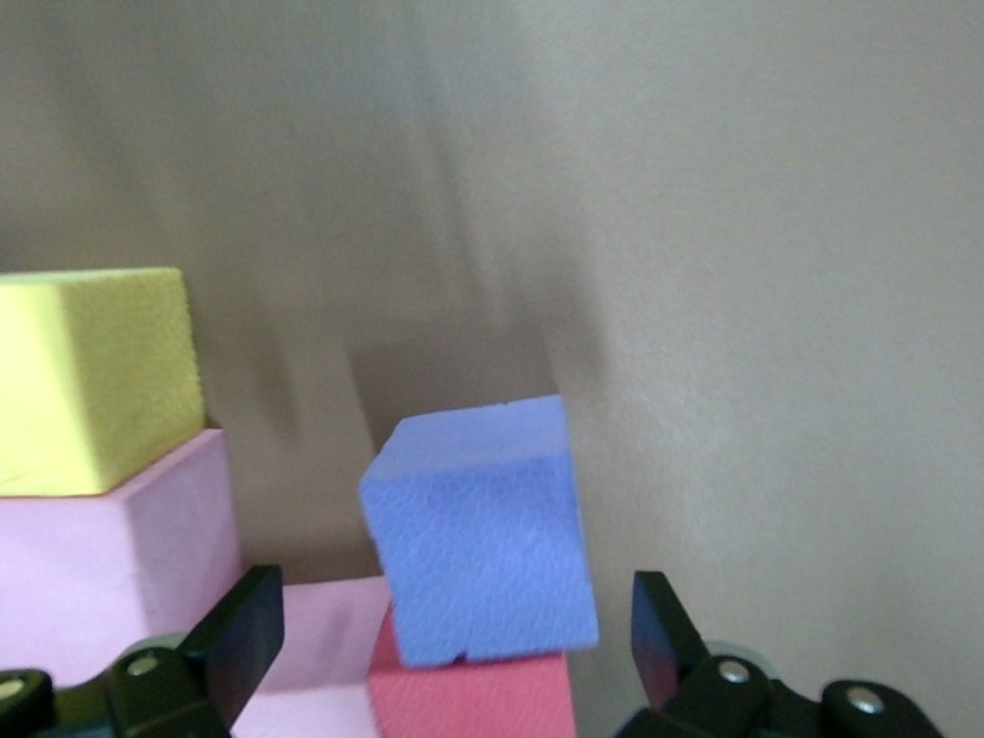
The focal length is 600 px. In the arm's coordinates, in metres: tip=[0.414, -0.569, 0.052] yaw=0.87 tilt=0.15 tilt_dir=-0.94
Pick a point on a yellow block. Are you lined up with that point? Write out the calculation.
Yellow block: at (91, 378)
Where the gripper would land: (459, 600)
Offset right in the picture ≈ -0.100 m
Offset up in the picture ≈ 0.062 m
Picture right, in the arm's axes = (cos(yaw), sin(yaw)) = (cos(0.87), sin(0.87)) = (0.645, 0.764)
Picture up, in the arm's axes = (-sin(yaw), cos(yaw)) = (-0.764, 0.645)
Move = offset right × picture right + offset up × picture up = -0.100 × (0.645, 0.764) + 0.062 × (-0.764, 0.645) = (-0.112, -0.036) m
Target = tip + move = (0.414, -0.569) + (-0.112, -0.036) = (0.302, -0.605) m
Length of the move = √((-0.112)² + (-0.036)²) = 0.118 m
Lined up (within 0.02 m)? 0.118 ≥ 0.02, so no
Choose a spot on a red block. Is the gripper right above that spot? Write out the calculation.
Red block: at (477, 700)
Where the gripper would land: (459, 600)
Offset right in the picture ≈ 0.005 m
Offset up in the picture ≈ -0.022 m
Picture right, in the arm's axes = (cos(yaw), sin(yaw)) = (cos(0.87), sin(0.87)) = (0.645, 0.764)
Picture up, in the arm's axes = (-sin(yaw), cos(yaw)) = (-0.764, 0.645)
Move = offset right × picture right + offset up × picture up = 0.005 × (0.645, 0.764) + (-0.022) × (-0.764, 0.645) = (0.020, -0.010) m
Target = tip + move = (0.414, -0.569) + (0.020, -0.010) = (0.434, -0.579) m
Length of the move = √(0.020² + (-0.010)²) = 0.022 m
Lined up (within 0.02 m)? 0.022 ≥ 0.02, so no
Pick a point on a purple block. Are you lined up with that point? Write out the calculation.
Purple block: at (480, 532)
Where the gripper would land: (459, 600)
Offset right in the picture ≈ 0.007 m
Offset up in the picture ≈ 0.028 m
Picture right, in the arm's axes = (cos(yaw), sin(yaw)) = (cos(0.87), sin(0.87)) = (0.645, 0.764)
Picture up, in the arm's axes = (-sin(yaw), cos(yaw)) = (-0.764, 0.645)
Move = offset right × picture right + offset up × picture up = 0.007 × (0.645, 0.764) + 0.028 × (-0.764, 0.645) = (-0.017, 0.023) m
Target = tip + move = (0.414, -0.569) + (-0.017, 0.023) = (0.397, -0.546) m
Length of the move = √((-0.017)² + 0.023²) = 0.029 m
Lined up (within 0.02 m)? 0.029 ≥ 0.02, so no
